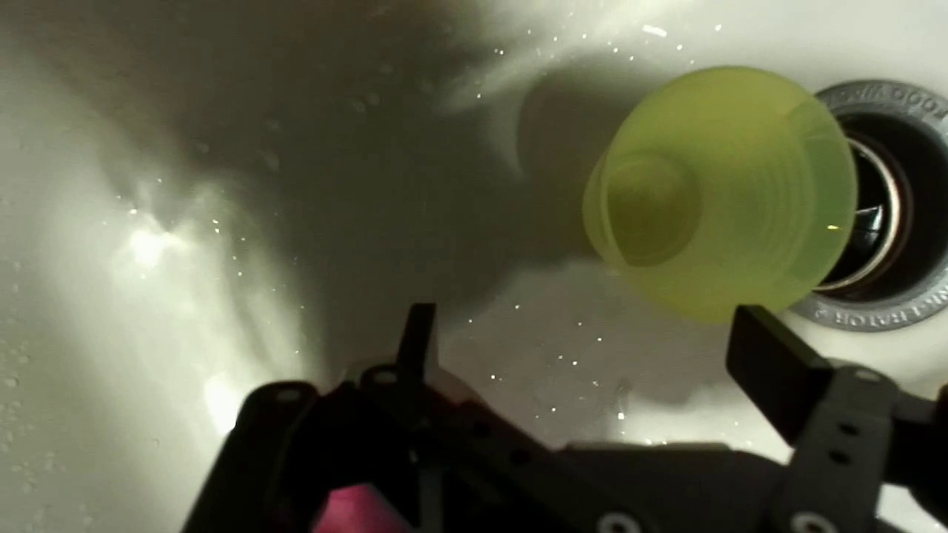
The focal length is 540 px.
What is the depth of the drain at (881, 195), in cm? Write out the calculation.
True size ≈ 11.1 cm
Endpoints: (866, 331), (895, 81)
Apparent size = √((895 − 866)² + (331 − 81)²) = 252 px
Distance from the camera = focal length × true size / apparent size = 540 × 11.1 / 252 = 23.8 cm
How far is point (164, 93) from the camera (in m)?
0.241
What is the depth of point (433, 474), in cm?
9.5
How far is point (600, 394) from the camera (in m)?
0.247
